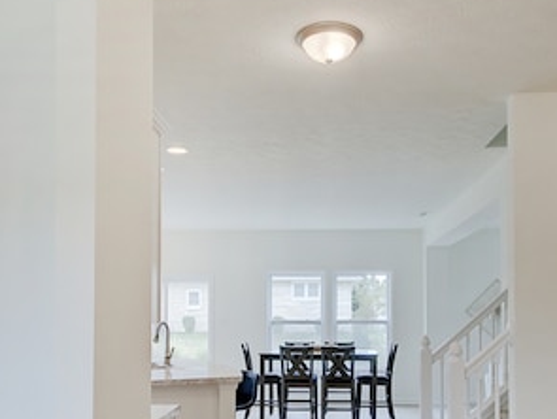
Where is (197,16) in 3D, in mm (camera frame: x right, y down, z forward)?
(-324, -776, 2628)

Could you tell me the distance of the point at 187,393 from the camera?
13.2 feet

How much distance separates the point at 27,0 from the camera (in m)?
2.50

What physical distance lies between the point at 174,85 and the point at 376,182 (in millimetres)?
2606

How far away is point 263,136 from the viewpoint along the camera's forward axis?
429 cm

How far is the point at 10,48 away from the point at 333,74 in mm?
1502

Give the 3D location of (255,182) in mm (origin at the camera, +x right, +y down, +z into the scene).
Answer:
(-197, -226, 5665)

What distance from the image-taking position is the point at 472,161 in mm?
4692

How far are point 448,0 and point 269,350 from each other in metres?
6.88

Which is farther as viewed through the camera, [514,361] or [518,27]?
[514,361]

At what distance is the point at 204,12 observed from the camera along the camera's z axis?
8.52 ft

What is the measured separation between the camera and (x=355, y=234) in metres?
8.78

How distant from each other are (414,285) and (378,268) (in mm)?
589

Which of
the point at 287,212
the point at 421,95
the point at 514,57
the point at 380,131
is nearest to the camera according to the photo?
the point at 514,57

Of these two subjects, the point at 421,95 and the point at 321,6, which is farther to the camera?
the point at 421,95

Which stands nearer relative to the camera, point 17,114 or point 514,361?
point 17,114

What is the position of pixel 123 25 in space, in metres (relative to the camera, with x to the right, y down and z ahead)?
(-0.51, -0.59, 2.13)

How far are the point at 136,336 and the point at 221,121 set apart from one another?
2.10m

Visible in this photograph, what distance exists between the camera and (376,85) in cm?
329

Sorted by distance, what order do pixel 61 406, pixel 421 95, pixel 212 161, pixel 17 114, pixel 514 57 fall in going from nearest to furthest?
pixel 61 406 < pixel 17 114 < pixel 514 57 < pixel 421 95 < pixel 212 161

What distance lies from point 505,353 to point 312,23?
7.91 feet

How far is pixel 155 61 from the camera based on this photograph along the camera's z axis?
311cm

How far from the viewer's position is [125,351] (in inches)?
79.2
